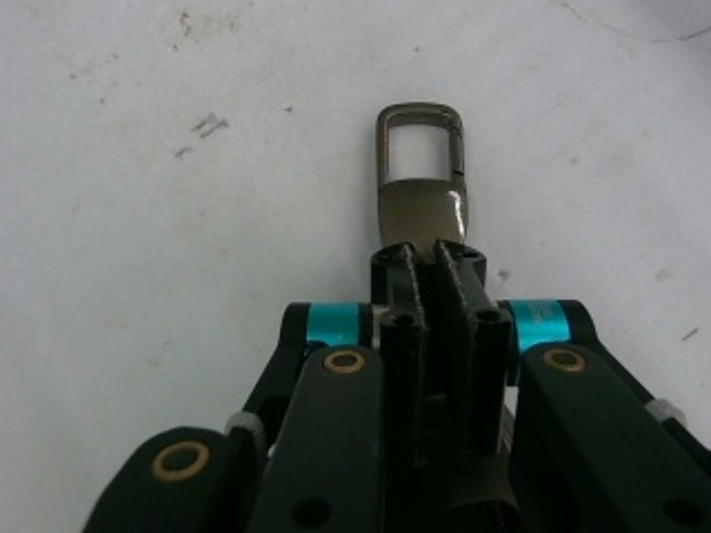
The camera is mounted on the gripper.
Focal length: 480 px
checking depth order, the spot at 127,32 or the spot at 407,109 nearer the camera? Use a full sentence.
Between the spot at 127,32 and the spot at 407,109, the one closer to the camera is the spot at 407,109.
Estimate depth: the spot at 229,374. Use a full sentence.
Looking through the camera, the spot at 229,374 is about 4.4 in away.
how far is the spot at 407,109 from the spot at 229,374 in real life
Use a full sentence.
Going straight from the spot at 229,374 to the spot at 407,109 covers 2.8 in.
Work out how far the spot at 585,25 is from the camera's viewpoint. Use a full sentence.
From where the picture was taken, the spot at 585,25 is about 5.0 in away.
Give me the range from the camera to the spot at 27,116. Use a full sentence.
In camera coordinates, the spot at 27,116 has a depth of 5.1 in.
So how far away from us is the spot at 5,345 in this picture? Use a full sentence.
In camera coordinates, the spot at 5,345 has a depth of 4.6 in.
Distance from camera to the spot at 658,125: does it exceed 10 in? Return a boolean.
False
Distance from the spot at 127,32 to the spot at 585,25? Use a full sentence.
The spot at 127,32 lies at a distance from the spot at 585,25 of about 4.9 in.
